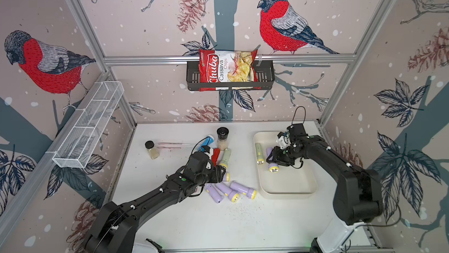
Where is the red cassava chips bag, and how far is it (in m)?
(215, 66), 0.885 m
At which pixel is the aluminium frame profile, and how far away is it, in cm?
(263, 60), 92.1 cm
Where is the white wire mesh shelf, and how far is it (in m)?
(74, 150), 0.711 m
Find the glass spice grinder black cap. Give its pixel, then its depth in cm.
(223, 132), 102.4 cm
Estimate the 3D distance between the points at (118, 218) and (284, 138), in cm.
67.4
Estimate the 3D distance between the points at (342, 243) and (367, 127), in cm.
55.7
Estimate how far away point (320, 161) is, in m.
0.612
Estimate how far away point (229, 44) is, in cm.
93.1
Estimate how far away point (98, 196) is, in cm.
92.9
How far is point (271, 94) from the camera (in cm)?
114.4
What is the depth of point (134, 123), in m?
1.256
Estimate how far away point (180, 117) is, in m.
1.259
